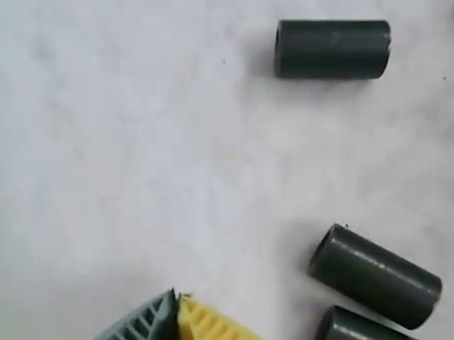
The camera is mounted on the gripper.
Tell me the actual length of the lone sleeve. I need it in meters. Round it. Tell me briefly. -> 0.04 meters, roughly.
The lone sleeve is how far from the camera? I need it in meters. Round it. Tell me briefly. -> Close to 0.15 meters.
